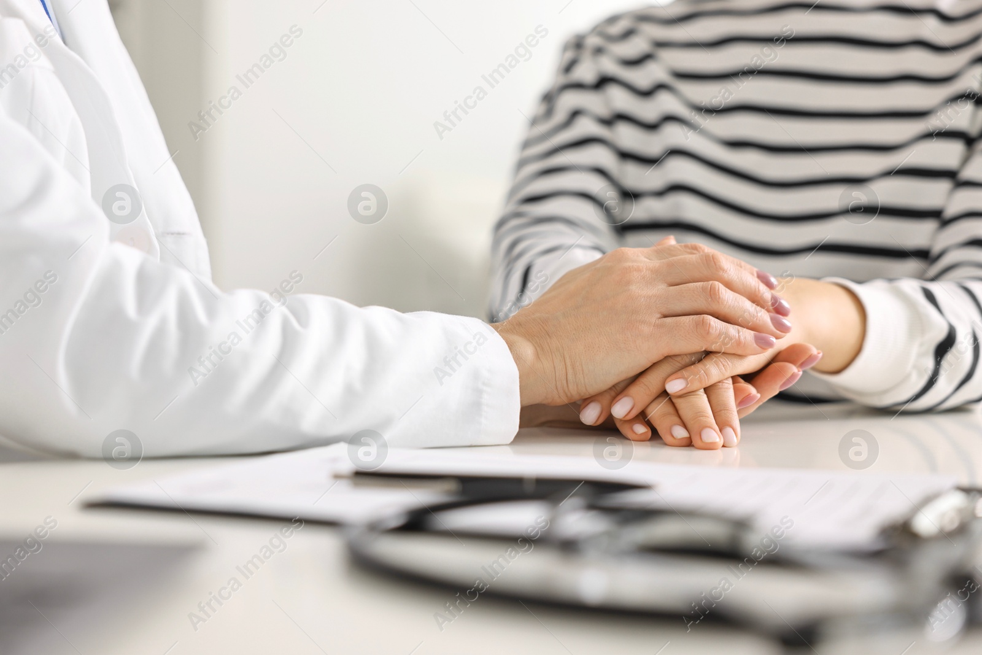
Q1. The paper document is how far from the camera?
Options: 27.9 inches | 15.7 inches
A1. 15.7 inches

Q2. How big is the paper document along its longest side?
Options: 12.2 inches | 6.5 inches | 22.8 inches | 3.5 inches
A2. 12.2 inches

